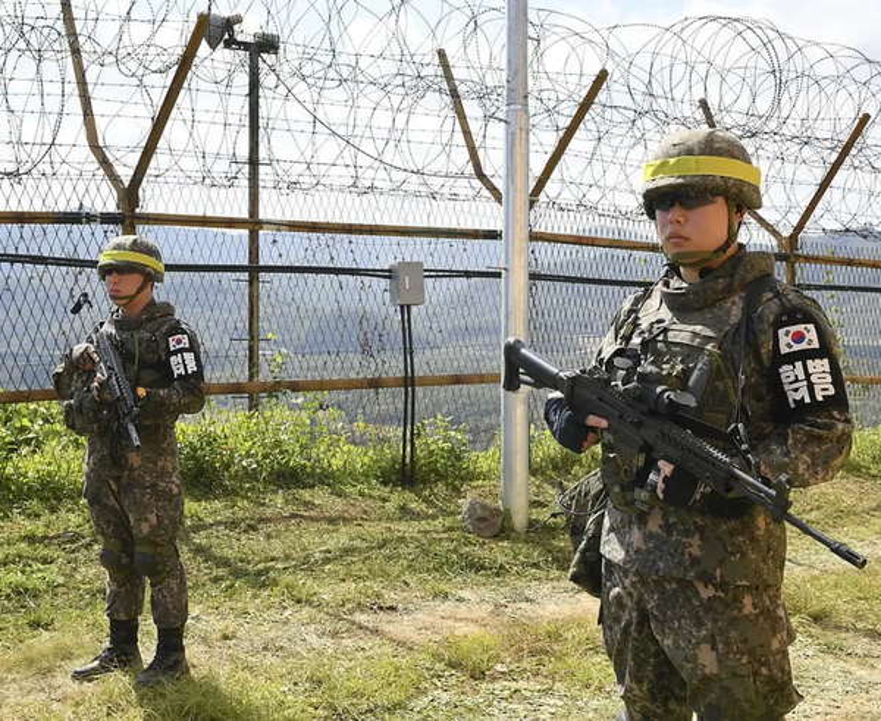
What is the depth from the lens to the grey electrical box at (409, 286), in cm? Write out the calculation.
Edges: (407, 261), (407, 306)
Physical size across the line of sight ~ 30.9 cm
Apparent size = 306 - 261 = 45 px
Focal length ~ 910 px
Distance = focal length * physical size / apparent size = 910 * 30.9 / 45 = 624.9 cm
